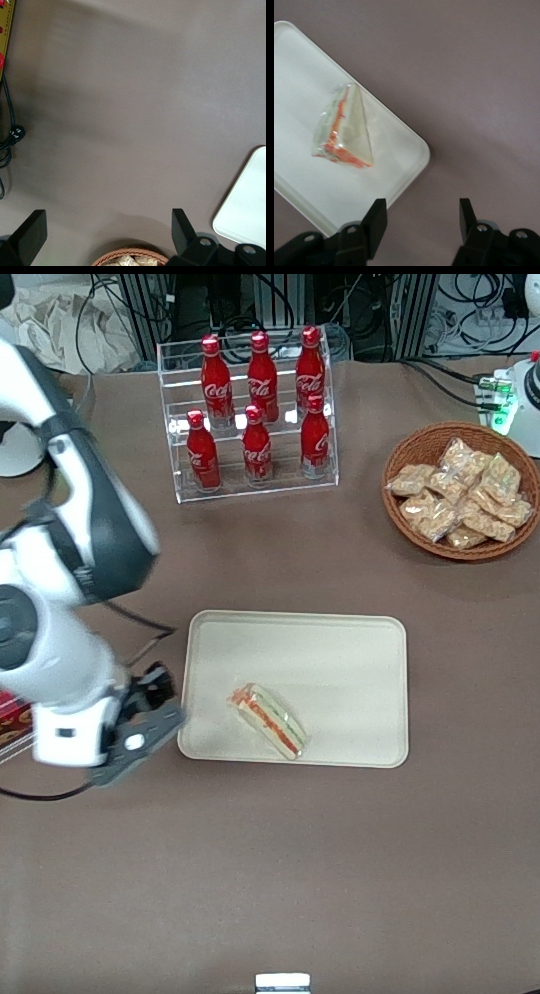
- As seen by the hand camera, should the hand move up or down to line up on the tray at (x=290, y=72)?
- up
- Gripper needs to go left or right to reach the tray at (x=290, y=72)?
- left
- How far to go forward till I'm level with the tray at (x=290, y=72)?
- 26.0 centimetres
